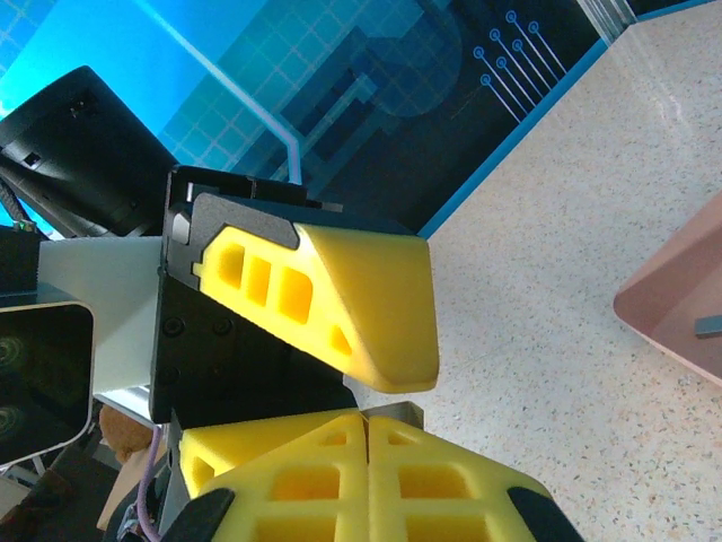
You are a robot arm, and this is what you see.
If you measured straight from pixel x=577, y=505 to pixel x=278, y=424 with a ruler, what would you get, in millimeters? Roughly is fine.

244 mm

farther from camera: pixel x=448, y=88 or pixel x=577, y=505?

Pixel x=448, y=88

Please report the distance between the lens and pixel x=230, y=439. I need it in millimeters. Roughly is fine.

121 mm

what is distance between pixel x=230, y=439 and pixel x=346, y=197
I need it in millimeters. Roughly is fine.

647 mm

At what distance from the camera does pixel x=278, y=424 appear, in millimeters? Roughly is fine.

134 mm

